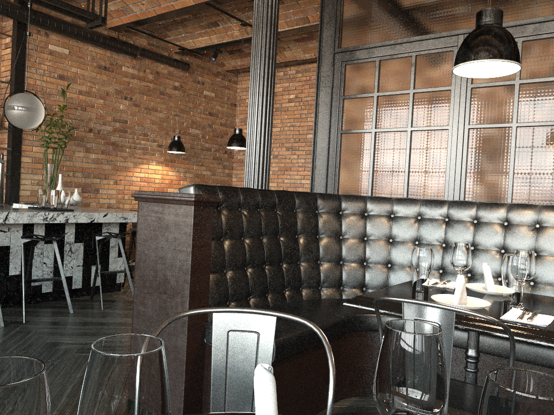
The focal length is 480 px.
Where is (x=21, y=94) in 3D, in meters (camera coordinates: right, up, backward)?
(-2.38, 1.05, -4.48)

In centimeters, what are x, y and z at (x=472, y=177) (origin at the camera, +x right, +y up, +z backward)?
(145, 22, -356)

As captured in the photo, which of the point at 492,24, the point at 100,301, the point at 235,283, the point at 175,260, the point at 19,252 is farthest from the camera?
the point at 100,301

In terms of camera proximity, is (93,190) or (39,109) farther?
(93,190)

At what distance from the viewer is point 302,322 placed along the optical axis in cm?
126

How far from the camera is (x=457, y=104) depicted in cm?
360

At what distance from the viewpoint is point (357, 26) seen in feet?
13.6

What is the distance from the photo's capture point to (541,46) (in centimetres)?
330

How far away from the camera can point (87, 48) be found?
6776mm

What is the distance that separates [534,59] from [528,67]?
0.06 meters

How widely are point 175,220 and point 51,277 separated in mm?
2953

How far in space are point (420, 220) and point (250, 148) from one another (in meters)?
1.36

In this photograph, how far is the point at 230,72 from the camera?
29.8 feet

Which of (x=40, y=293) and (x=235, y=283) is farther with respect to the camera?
(x=40, y=293)

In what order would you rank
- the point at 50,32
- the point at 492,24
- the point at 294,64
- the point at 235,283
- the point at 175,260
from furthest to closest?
the point at 294,64
the point at 50,32
the point at 235,283
the point at 175,260
the point at 492,24

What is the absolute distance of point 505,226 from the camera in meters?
3.00

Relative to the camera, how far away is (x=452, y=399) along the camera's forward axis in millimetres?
1752

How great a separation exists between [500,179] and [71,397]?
10.2ft

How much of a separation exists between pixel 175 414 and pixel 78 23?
5997 millimetres

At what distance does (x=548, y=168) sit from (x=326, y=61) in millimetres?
2036

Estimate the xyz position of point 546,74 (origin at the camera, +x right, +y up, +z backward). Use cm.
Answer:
(184, 91, -328)

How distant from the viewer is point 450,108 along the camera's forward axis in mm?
3643

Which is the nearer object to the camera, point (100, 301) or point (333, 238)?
point (333, 238)
